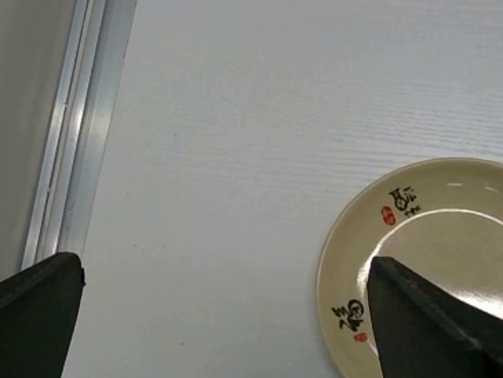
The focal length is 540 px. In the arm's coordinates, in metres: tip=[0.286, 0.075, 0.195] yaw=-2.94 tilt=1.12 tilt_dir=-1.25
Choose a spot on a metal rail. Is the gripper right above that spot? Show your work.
Metal rail: pixel (93, 77)
Where the gripper would land: (309, 301)
Error right in the picture ≈ -0.172 m
Error up in the picture ≈ 0.181 m
Picture right, in the arm's axes = (cos(yaw), sin(yaw)) = (cos(-2.94), sin(-2.94)) = (-0.980, -0.200)
Picture up, in the arm's axes = (-sin(yaw), cos(yaw)) = (0.200, -0.980)
Move = error right × picture right + error up × picture up = -0.172 × (-0.980, -0.200) + 0.181 × (0.200, -0.980) = (0.205, -0.143) m
New position = tip + move = (0.286, 0.075) + (0.205, -0.143) = (0.491, -0.068) m
Length of the move = √(0.205² + (-0.143)²) = 0.250 m
Lined up (within 0.02 m)? 0.250 ≥ 0.02, so no
